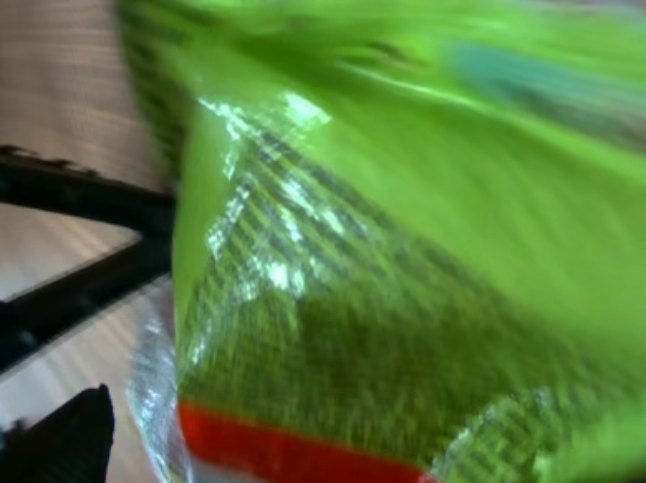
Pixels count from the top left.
Centering the tool tip on the green snack bag at <492, 235> calls for a sideways translation of 32 mm to the right.
Judging by the wrist camera, the tool tip reaches alignment with the green snack bag at <492, 235> by moving up.
